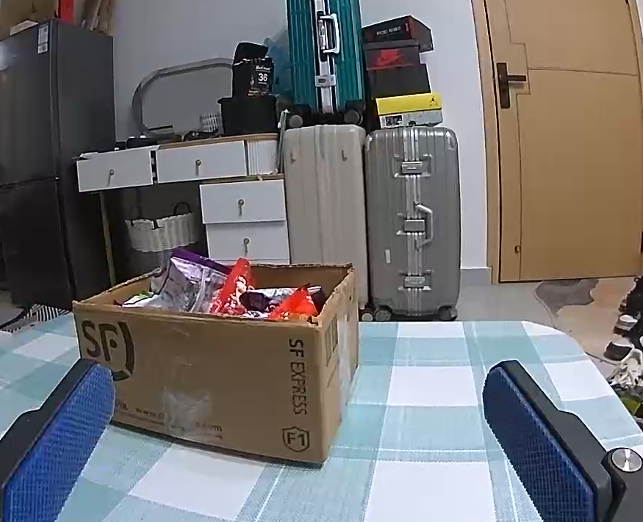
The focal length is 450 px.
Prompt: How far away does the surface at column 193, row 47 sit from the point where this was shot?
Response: Approx. 7.6ft.

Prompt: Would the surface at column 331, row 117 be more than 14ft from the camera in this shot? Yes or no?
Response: No.

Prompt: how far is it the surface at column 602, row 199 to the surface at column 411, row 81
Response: Approx. 4.3ft.

